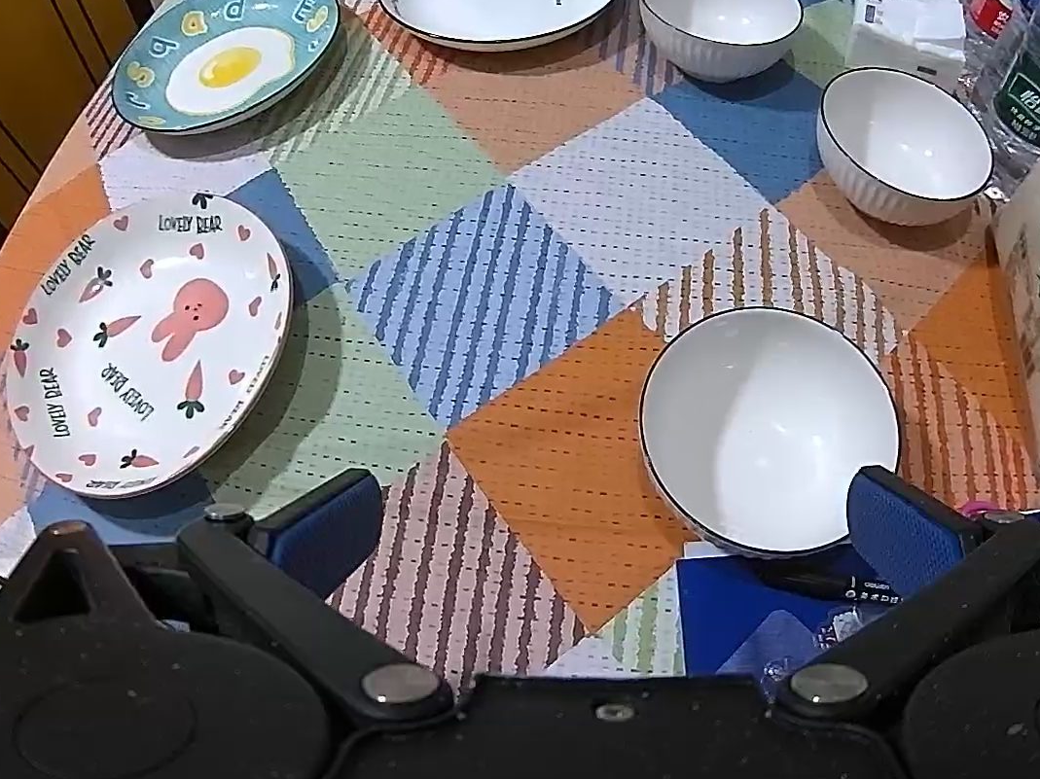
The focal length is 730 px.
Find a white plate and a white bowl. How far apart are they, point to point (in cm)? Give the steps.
White plate: at (150, 336), depth ≈ 37.3 cm
White bowl: at (761, 410), depth ≈ 36.8 cm
Difference across the image ≈ 35.6 cm
Depth difference = 37.3 − 36.8 = 0.5 cm
Distance = √(difference across the image² + depth difference²) = √(35.6² + 0.5²) = 35.6 cm
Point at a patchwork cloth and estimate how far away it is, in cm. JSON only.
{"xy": [502, 235], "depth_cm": 43.5}
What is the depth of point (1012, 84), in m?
0.413
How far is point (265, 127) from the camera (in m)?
0.477
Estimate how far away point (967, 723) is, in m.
0.048
